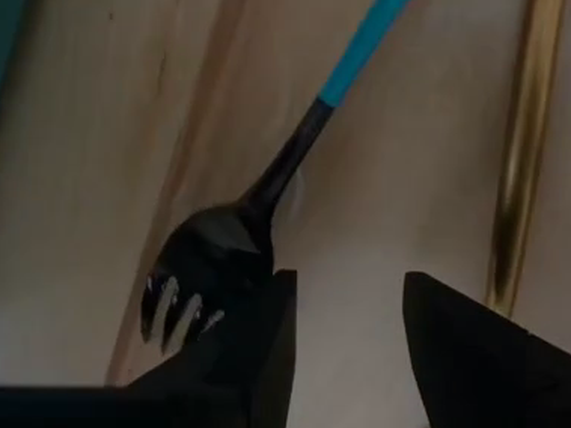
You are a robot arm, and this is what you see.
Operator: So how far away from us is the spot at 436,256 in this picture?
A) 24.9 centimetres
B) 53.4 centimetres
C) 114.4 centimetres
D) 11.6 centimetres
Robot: D
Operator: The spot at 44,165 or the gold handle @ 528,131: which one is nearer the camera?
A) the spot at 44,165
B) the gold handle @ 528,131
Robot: B
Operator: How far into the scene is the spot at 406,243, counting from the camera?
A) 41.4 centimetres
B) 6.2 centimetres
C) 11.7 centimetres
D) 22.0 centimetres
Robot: C
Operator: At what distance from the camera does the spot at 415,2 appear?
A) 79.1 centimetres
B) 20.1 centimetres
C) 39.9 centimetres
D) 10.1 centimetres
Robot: D
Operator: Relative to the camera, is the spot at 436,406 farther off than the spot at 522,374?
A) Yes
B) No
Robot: A
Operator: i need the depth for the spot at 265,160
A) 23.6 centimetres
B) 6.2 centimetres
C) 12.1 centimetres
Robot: C
